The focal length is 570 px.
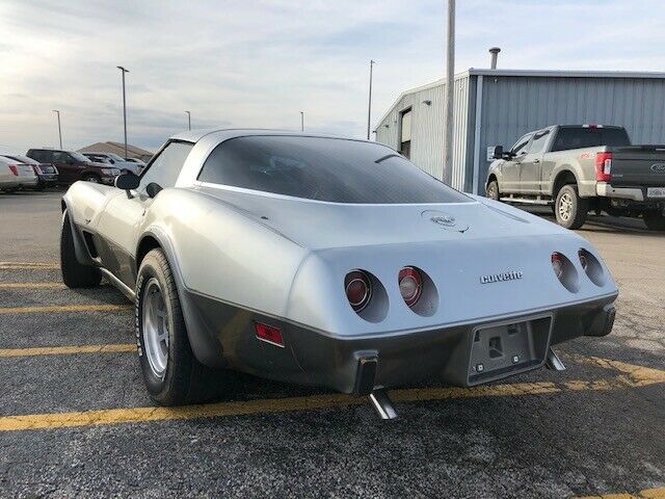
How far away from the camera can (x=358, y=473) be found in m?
2.21

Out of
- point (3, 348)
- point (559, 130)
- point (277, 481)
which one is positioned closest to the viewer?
point (277, 481)

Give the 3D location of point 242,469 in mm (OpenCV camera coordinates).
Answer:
(-351, 859, 2213)

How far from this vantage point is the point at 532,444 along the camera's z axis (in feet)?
8.19

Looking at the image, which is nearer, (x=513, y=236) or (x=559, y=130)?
(x=513, y=236)

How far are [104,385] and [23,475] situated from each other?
890 mm

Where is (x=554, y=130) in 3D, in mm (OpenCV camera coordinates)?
(4355, -2336, 11117)

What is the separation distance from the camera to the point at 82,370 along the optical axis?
322 centimetres

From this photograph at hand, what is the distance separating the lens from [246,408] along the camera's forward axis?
2773mm

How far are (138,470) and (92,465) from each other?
0.19 meters

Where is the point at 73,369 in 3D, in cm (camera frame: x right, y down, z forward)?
(-148, 68, 323)

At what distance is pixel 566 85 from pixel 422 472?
1740 centimetres

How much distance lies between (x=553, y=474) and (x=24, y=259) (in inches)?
253

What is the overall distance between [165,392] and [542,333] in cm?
170

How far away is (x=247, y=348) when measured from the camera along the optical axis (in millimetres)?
2219

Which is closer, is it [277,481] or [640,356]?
[277,481]

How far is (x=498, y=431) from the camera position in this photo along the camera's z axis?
261 centimetres

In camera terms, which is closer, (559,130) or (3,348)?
(3,348)

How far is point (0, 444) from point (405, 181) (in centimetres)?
226

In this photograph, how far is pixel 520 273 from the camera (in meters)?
2.33

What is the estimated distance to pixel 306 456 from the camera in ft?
7.63

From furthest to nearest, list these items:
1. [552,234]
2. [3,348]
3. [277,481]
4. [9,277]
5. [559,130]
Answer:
[559,130], [9,277], [3,348], [552,234], [277,481]

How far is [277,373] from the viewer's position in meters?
2.18
